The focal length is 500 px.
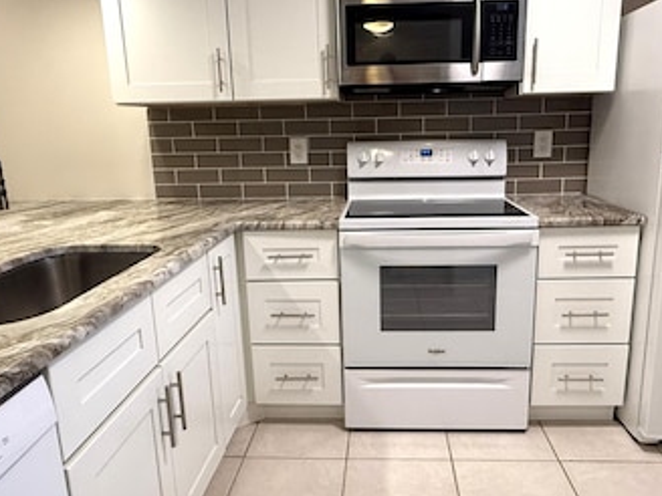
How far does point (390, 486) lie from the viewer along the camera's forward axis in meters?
1.75

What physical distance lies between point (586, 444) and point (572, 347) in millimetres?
376

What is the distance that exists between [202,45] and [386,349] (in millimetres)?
1415

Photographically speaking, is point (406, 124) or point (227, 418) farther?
point (406, 124)

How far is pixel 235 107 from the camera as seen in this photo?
7.83ft

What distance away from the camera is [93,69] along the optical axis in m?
2.42

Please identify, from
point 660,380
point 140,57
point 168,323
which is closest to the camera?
point 168,323

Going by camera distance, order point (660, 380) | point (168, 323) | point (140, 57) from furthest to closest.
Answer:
point (140, 57)
point (660, 380)
point (168, 323)

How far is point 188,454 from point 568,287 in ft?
4.75

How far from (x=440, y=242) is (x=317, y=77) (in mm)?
830

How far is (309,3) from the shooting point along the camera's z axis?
6.39 ft

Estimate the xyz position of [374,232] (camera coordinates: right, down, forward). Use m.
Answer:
(0.17, -0.06, 1.85)

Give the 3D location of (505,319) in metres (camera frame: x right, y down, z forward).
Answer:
(0.68, 0.27, 1.89)

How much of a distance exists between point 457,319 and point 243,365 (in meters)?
0.88

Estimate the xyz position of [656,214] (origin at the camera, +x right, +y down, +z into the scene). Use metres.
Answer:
(1.15, -0.12, 1.69)

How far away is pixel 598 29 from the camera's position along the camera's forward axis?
1.86 m

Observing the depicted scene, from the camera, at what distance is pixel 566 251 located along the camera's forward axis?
1.85 metres

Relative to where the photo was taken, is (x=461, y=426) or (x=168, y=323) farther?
(x=461, y=426)

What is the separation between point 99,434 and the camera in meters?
1.07

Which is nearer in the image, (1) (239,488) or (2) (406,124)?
(1) (239,488)

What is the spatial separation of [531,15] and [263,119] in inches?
48.5

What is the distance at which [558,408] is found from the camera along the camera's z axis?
2.01 meters

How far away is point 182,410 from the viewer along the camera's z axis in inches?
57.9
